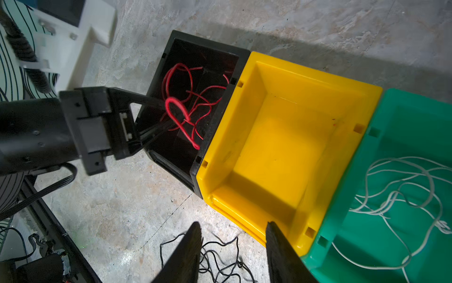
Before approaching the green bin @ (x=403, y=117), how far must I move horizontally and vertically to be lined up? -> Right 0.141 metres, up 0.044 metres
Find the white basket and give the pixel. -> I can't find the white basket in this picture.
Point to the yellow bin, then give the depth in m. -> (x=269, y=151), 0.223 metres
